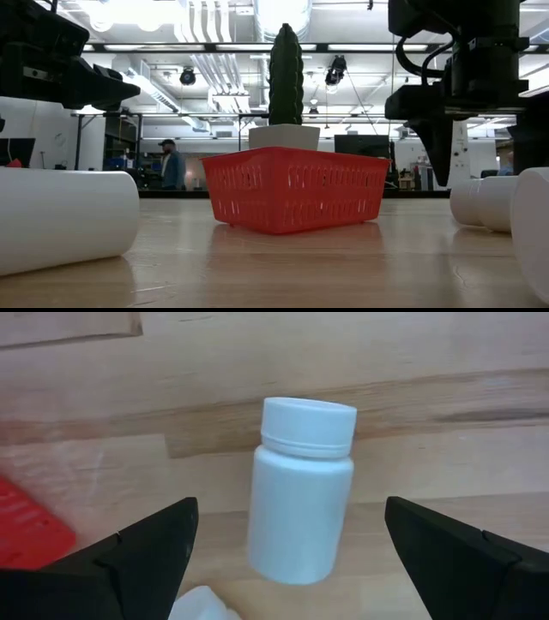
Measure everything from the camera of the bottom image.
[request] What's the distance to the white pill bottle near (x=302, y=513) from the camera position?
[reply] From the viewpoint of this photo, the white pill bottle near (x=302, y=513) is 10.2 cm away.
